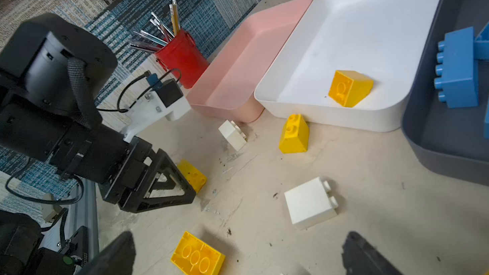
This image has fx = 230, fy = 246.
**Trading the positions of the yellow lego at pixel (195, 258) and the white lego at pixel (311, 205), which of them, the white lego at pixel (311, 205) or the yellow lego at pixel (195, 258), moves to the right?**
the yellow lego

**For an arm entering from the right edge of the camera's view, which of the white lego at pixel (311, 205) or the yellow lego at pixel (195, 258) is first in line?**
the white lego

